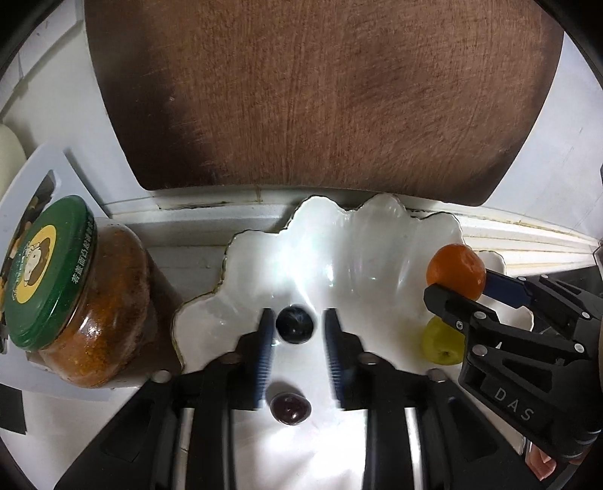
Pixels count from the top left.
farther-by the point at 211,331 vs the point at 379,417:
0.087 metres
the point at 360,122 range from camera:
0.103 metres
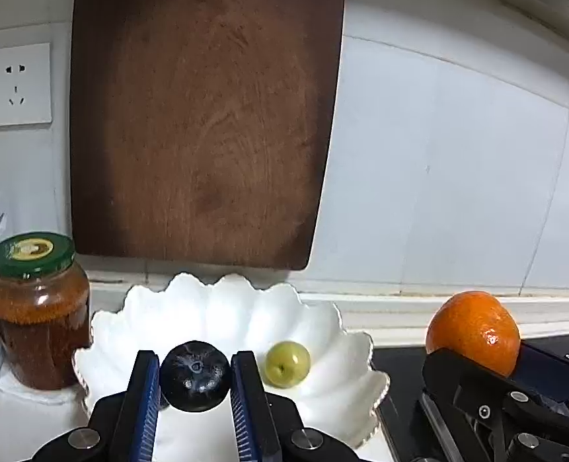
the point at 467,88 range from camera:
0.455 metres
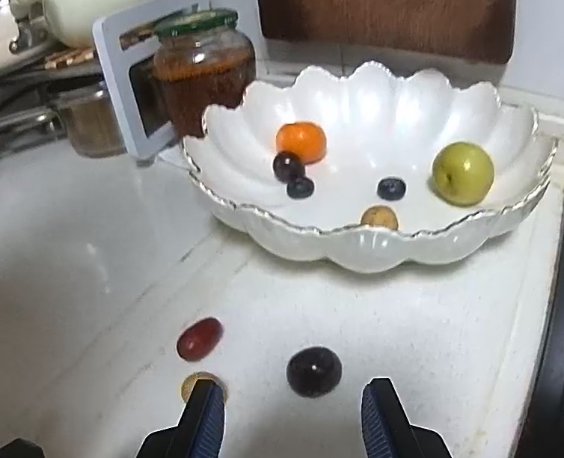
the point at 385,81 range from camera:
0.447 metres
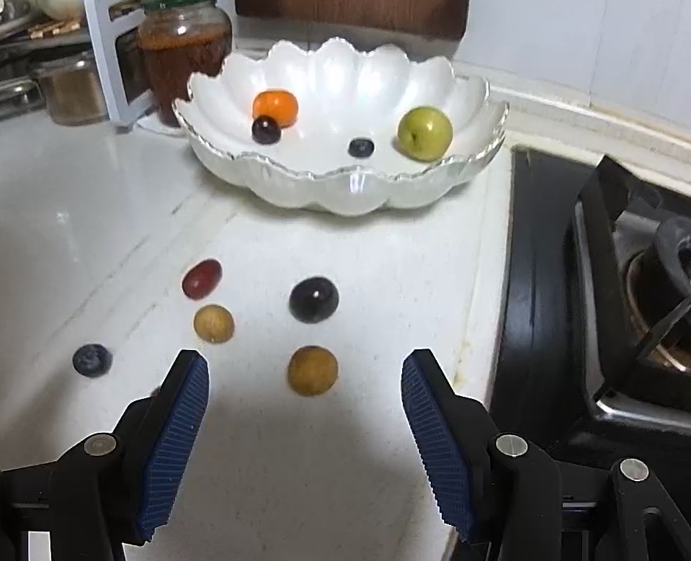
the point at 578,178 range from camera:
0.386 metres
